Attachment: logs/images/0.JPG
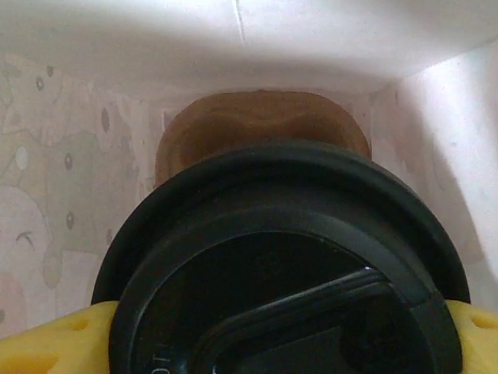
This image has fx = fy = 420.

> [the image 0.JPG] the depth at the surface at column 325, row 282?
7.7 cm
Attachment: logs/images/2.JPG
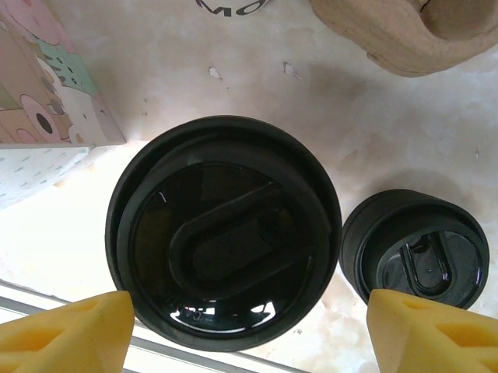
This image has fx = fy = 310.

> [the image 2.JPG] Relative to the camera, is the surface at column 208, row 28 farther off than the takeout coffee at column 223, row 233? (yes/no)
yes
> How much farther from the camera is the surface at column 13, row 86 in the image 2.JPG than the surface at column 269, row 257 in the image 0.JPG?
4.2 cm
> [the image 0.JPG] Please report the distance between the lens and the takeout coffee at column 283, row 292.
7.8 cm
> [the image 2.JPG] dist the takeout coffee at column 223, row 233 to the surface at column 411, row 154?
18.3 cm
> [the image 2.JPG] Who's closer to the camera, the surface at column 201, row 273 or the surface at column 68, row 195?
the surface at column 201, row 273
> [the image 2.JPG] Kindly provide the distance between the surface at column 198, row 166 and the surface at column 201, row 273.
3.5 cm
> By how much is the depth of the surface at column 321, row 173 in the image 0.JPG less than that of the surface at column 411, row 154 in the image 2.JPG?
13.7 cm
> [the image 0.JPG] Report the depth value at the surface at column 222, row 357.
8.0 cm
